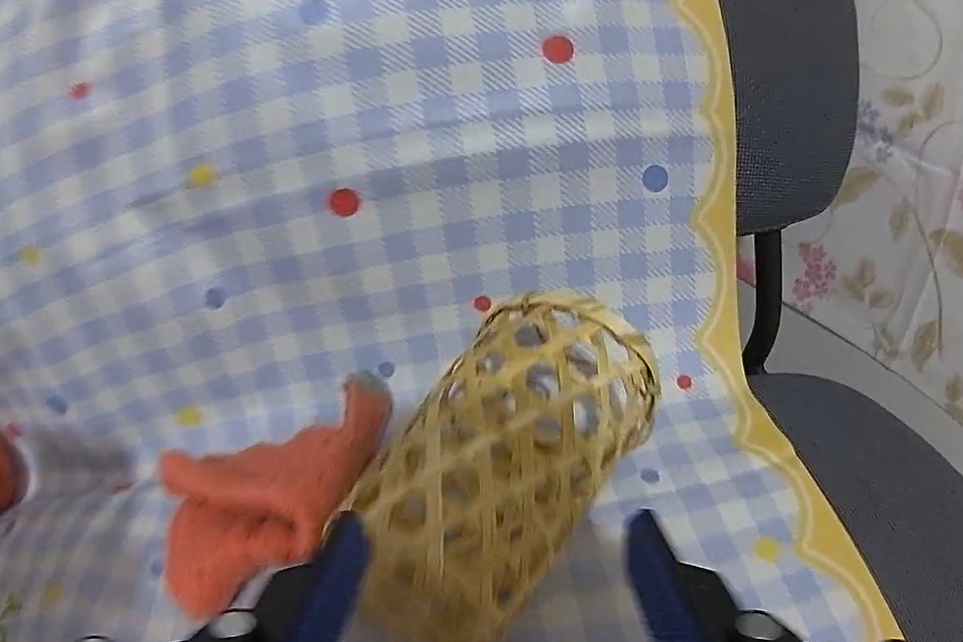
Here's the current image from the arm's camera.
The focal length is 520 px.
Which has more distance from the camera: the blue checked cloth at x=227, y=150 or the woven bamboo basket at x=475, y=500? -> blue checked cloth
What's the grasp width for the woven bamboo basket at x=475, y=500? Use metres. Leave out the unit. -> 0.068
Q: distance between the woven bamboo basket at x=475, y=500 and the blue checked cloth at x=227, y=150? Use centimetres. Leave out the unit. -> 19.8
